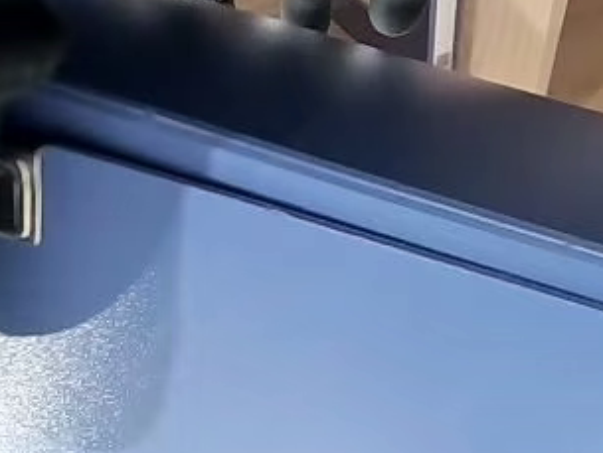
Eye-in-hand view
- what depth is the spot at (416, 121) at
- About 10.4 centimetres.
- Tell me the distance from the viewpoint to the spot at (58, 297).
- About 10.1 centimetres.
- The spot at (481, 202) is how far from the spot at (70, 438)?
- About 8.7 centimetres.
- Relative to the camera, is the spot at (536, 244) farther off than the spot at (70, 438)? Write 1 for yes and 0 for no.
- 0
- How far away does the spot at (518, 111) sit from the point where this was shot?
- About 11.7 centimetres.
- What's the camera's distance to the spot at (234, 319)?
- About 10.6 centimetres.
